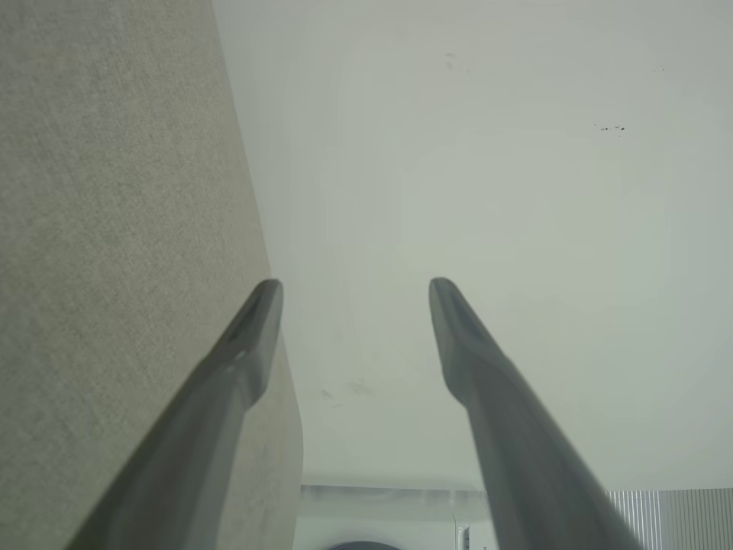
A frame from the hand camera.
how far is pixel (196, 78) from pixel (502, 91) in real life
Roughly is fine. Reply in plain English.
The distance of pixel (502, 91) from pixel (196, 78) is about 17 in.
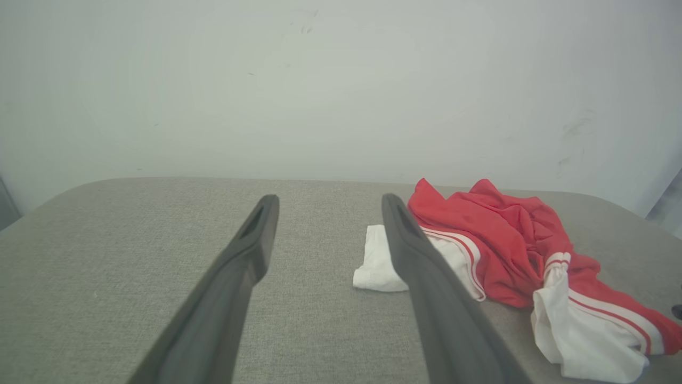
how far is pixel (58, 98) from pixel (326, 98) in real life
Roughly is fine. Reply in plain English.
The distance of pixel (326, 98) from pixel (58, 98) is about 22 in.
